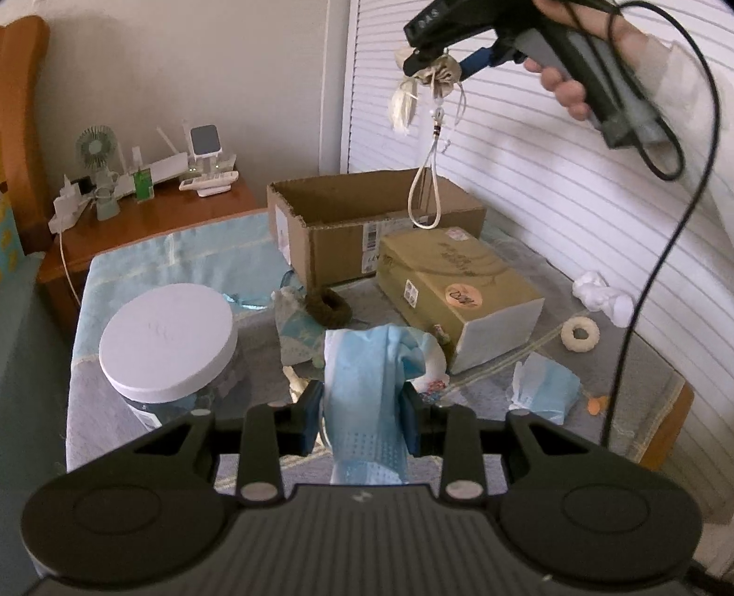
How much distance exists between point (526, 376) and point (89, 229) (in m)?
0.789

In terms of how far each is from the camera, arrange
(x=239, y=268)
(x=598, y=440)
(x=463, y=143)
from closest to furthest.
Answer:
(x=598, y=440) < (x=239, y=268) < (x=463, y=143)

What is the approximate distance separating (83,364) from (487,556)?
34.4 centimetres

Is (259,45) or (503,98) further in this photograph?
(259,45)

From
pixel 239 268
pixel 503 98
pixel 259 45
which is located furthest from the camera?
pixel 259 45

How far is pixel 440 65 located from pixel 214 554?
329 millimetres

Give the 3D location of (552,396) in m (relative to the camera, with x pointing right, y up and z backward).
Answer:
(0.133, -0.070, -0.217)

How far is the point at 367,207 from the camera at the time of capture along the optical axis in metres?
0.461

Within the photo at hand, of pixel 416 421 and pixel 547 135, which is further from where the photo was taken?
pixel 547 135

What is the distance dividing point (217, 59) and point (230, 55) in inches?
1.40

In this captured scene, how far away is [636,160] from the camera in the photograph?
28.8 centimetres

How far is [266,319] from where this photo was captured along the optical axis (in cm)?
30.9

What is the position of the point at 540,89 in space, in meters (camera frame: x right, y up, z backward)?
(0.237, 0.286, -0.370)

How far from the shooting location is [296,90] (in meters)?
0.859

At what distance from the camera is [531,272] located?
394mm

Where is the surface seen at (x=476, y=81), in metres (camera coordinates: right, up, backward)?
(0.176, 0.348, -0.462)

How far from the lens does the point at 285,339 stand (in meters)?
0.267

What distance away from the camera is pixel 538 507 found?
5.0cm

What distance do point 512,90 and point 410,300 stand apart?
1.210 ft

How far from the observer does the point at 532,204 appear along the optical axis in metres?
0.452

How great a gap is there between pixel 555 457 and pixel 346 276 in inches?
11.74

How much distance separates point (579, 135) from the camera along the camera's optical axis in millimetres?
347

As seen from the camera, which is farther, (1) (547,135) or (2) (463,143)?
(2) (463,143)
